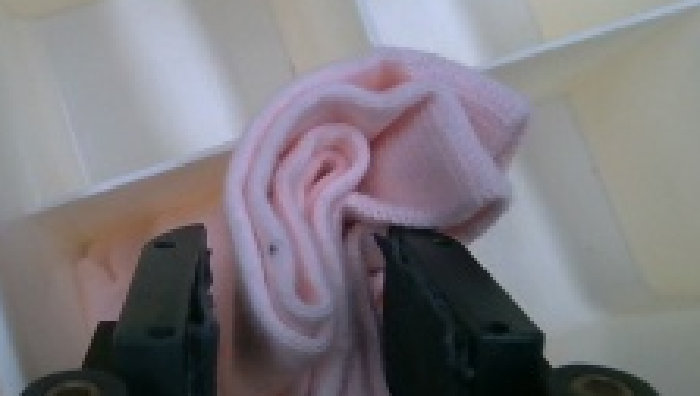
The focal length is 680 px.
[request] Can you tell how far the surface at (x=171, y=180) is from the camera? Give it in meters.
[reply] around 0.113 meters
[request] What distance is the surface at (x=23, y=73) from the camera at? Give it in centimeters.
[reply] around 14.6 centimeters
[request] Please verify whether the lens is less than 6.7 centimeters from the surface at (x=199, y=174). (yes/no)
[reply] no
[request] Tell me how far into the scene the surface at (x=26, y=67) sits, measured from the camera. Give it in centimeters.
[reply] around 14.9 centimeters
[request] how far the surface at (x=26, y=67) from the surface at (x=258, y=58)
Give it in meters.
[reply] around 0.055 meters
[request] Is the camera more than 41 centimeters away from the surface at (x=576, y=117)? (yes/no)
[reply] no
